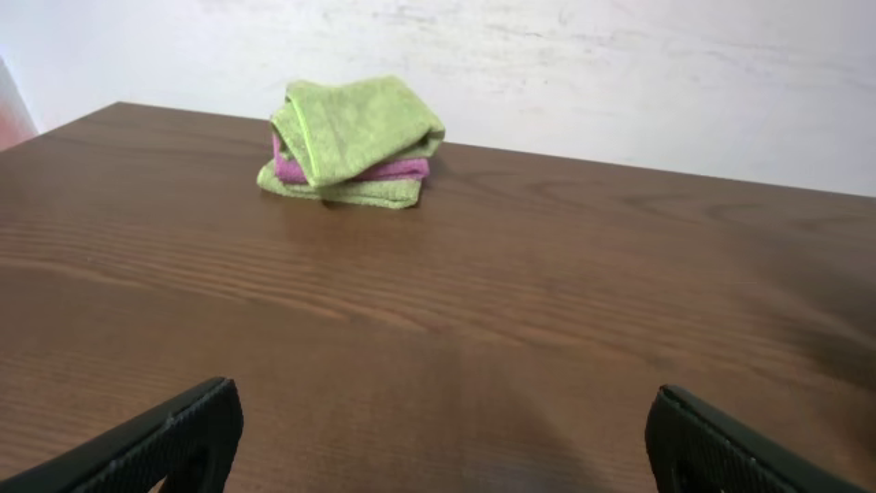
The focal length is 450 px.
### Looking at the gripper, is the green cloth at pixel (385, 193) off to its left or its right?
left

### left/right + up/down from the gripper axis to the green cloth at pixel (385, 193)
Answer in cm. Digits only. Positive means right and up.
-6, -8

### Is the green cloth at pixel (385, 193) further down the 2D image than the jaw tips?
no

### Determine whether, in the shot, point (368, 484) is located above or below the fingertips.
below

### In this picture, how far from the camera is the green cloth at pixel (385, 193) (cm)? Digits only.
46

